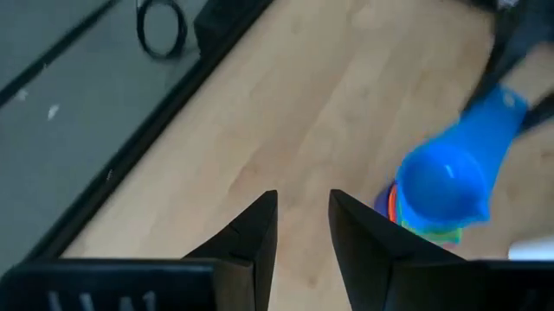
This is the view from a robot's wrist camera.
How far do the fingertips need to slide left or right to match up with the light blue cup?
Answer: right by 112 mm
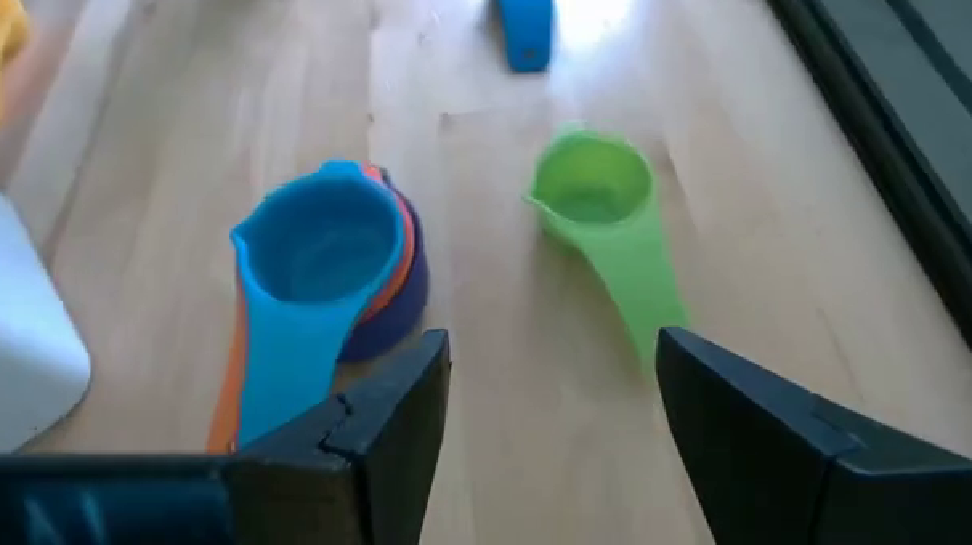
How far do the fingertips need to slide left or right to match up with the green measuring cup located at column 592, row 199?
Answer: right by 42 mm
